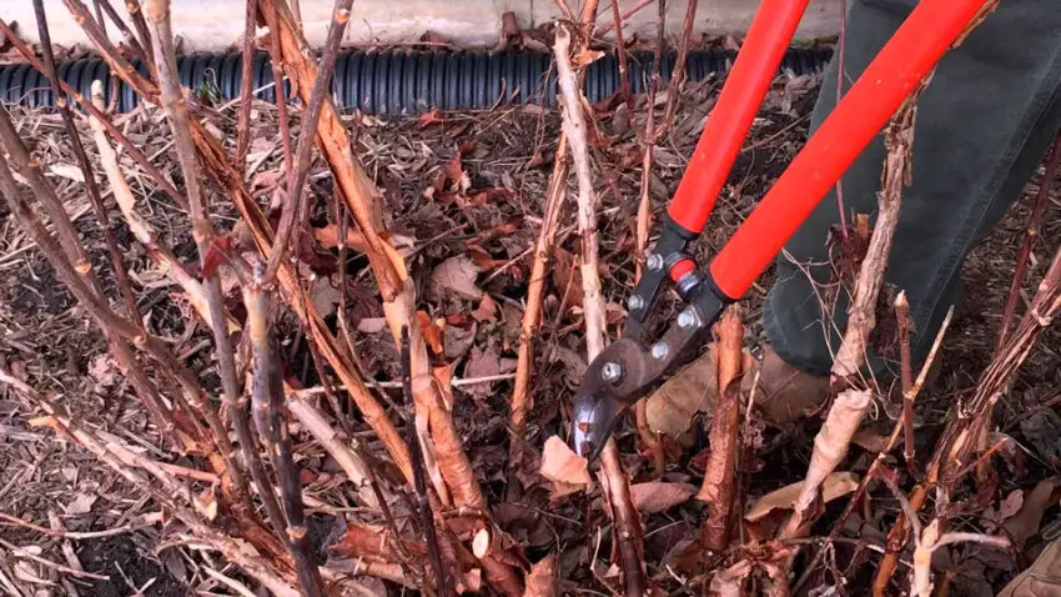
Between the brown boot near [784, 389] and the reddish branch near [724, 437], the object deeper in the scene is the brown boot.
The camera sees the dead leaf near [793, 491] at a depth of 1.40 meters.
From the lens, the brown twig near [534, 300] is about 1.44 meters away.
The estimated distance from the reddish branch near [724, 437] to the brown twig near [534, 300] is 0.27 meters.
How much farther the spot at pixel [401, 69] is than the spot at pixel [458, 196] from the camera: 0.31 meters.
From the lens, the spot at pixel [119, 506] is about 1.61 meters away.
